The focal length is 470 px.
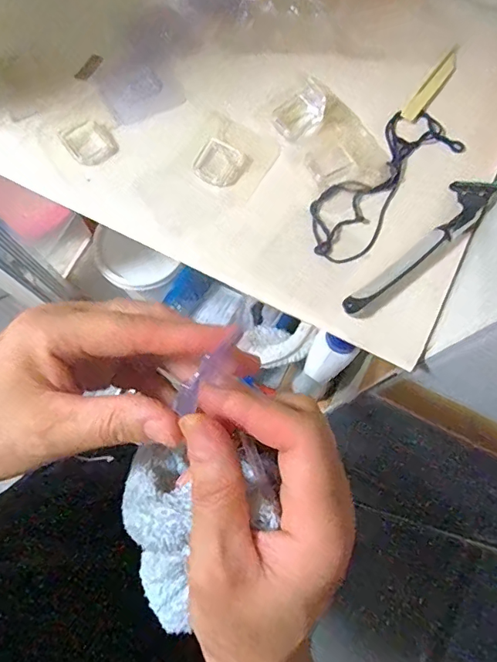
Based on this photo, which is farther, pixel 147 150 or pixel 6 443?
pixel 147 150

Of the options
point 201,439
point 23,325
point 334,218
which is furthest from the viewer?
point 334,218

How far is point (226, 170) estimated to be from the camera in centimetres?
32.3

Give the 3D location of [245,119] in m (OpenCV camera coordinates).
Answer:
(-0.002, -0.150, 0.331)

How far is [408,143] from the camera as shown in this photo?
32.9 centimetres

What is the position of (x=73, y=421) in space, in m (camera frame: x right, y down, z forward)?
(-0.077, 0.040, 0.205)

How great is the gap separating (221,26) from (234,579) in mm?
349

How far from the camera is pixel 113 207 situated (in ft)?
1.04

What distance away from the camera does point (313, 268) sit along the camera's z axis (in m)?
0.31

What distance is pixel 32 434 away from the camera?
203 mm

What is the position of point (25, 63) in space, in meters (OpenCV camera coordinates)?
(-0.166, -0.198, 0.347)

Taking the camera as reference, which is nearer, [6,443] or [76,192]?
[6,443]

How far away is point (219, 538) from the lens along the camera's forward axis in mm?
185

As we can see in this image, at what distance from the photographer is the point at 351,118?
1.087 feet

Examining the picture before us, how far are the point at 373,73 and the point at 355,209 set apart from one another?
11.0cm

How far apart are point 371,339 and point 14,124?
288mm

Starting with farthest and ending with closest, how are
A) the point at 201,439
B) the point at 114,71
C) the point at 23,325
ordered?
the point at 114,71, the point at 23,325, the point at 201,439

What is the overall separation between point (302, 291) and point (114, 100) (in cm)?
19.8

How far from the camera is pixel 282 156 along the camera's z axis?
1.070 feet

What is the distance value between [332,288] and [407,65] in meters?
0.18

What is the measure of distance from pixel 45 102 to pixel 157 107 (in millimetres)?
81

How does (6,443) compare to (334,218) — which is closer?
(6,443)

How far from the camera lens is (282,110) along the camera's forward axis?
32.9 cm
